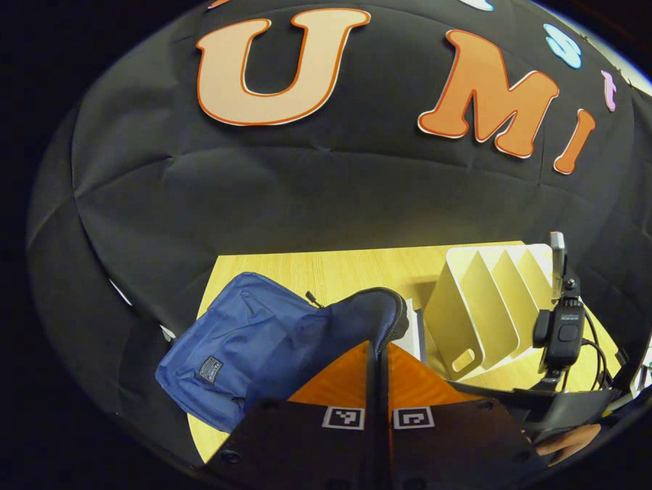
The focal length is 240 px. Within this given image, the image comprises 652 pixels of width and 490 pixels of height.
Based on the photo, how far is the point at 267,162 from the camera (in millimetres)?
443

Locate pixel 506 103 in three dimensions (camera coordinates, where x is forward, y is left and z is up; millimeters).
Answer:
(290, -362, 359)

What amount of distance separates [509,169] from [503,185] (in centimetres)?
6.1

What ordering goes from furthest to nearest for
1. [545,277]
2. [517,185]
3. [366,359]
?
[517,185]
[545,277]
[366,359]

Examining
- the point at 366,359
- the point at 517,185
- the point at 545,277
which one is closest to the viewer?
the point at 366,359

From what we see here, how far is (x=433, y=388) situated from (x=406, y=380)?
14 millimetres

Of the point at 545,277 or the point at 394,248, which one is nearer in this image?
the point at 545,277

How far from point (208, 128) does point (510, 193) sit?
31.18 inches

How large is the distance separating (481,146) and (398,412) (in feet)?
1.868

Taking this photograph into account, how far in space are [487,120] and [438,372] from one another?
610mm

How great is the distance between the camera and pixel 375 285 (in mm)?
555

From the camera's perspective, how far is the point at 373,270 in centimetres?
59.4

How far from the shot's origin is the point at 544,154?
0.378 m

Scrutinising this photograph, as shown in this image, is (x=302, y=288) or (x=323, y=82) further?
(x=302, y=288)

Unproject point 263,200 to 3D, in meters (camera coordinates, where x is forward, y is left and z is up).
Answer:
(0.512, 0.146, 0.114)

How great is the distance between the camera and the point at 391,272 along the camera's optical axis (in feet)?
1.917

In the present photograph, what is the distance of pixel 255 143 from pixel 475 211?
59.7 centimetres

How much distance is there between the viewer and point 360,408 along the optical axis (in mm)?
61

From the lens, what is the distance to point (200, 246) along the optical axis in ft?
1.919

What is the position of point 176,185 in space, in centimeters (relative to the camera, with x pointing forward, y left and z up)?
(44.3, 35.9, 15.4)

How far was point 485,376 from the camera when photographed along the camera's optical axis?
0.309 m

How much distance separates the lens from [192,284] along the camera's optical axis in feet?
2.042

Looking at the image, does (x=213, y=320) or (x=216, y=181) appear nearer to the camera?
(x=213, y=320)
